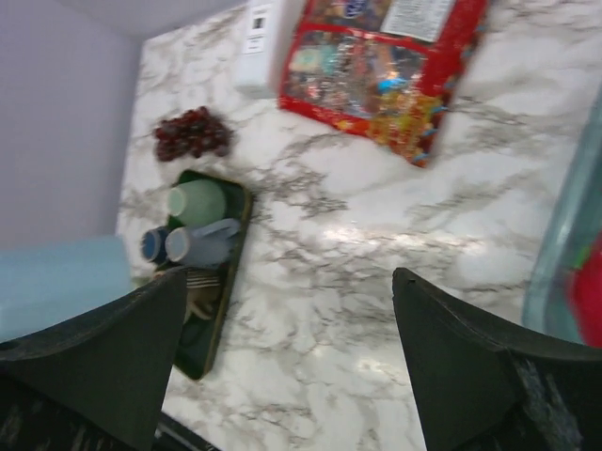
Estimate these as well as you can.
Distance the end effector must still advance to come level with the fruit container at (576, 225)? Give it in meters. 0.086 meters in the pointing direction.
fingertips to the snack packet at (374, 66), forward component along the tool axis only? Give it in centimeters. Looks like 32.6 centimeters.
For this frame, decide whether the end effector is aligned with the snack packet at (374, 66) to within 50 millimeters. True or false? false
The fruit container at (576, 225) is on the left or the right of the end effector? Right, no doubt.
